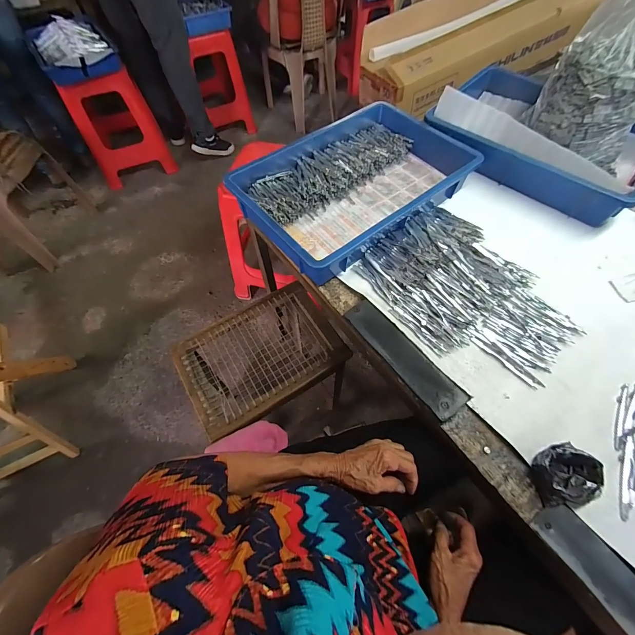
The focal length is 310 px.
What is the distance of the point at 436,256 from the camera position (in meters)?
0.551

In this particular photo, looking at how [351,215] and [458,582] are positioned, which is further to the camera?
[351,215]

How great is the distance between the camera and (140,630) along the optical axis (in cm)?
12.9

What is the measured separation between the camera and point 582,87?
0.598m

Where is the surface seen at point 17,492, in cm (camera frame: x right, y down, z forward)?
(-99.3, 57.9, 103.6)

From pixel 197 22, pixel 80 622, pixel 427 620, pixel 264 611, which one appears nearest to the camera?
pixel 80 622

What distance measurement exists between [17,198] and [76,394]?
52.72 inches

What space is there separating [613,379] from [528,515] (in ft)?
0.811

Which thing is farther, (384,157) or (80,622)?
(384,157)

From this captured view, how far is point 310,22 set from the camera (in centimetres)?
167.5

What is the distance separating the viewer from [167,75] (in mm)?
1620

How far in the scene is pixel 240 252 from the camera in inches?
44.25

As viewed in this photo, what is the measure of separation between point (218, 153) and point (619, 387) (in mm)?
2141

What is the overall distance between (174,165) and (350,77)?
1.447 meters

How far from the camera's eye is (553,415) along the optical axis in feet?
1.420

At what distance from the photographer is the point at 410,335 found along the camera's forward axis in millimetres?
494

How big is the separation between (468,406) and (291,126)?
226.3cm

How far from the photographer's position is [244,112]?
201.1 cm

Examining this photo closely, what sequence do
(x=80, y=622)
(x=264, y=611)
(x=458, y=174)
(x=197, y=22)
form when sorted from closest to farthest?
(x=80, y=622) < (x=264, y=611) < (x=458, y=174) < (x=197, y=22)

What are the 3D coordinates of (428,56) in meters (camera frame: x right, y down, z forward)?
(0.398, -0.938, 1.128)

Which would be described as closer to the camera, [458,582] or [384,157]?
[458,582]

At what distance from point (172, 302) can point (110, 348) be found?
0.311m

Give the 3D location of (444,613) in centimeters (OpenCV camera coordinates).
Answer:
(15.1, 35.3, 37.4)
